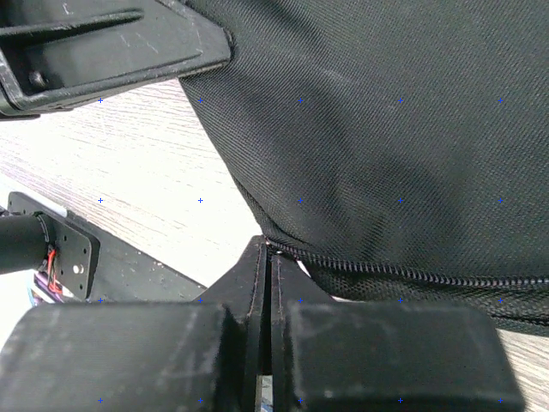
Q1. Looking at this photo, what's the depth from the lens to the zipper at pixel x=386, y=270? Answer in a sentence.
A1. The camera is separated from the zipper at pixel x=386, y=270 by 14.9 cm.

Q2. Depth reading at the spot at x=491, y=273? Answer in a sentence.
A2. The spot at x=491, y=273 has a depth from the camera of 14.0 cm.

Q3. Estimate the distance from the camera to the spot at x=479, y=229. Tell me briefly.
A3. The depth of the spot at x=479, y=229 is 14.0 cm.

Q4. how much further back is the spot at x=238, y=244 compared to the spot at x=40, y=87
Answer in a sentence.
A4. The range offset of the spot at x=238, y=244 beyond the spot at x=40, y=87 is 12.2 cm.

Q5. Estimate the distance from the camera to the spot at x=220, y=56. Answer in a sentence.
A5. The spot at x=220, y=56 appears at a camera distance of 14.3 cm.

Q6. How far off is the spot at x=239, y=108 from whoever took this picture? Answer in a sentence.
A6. From where the picture was taken, the spot at x=239, y=108 is about 15.7 cm away.

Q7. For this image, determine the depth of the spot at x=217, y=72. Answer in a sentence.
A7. In this image, the depth of the spot at x=217, y=72 is roughly 15.8 cm.

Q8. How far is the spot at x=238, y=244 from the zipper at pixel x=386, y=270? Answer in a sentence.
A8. The distance from the spot at x=238, y=244 to the zipper at pixel x=386, y=270 is 12.5 cm.

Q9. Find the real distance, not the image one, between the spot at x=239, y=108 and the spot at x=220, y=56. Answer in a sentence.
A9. Measured point to point, the spot at x=239, y=108 and the spot at x=220, y=56 are 2.4 cm apart.

